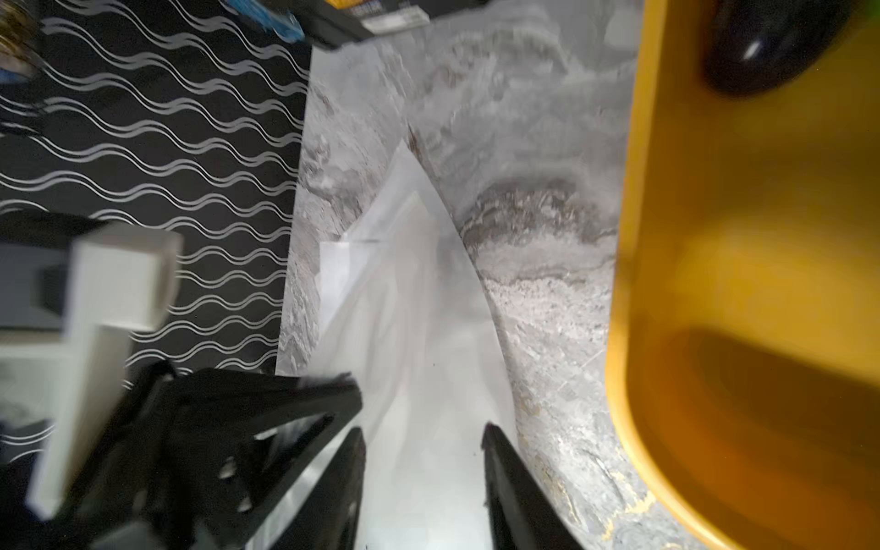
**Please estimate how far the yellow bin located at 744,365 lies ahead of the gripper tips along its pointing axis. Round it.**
0.05 m

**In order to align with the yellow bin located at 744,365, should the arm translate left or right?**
right

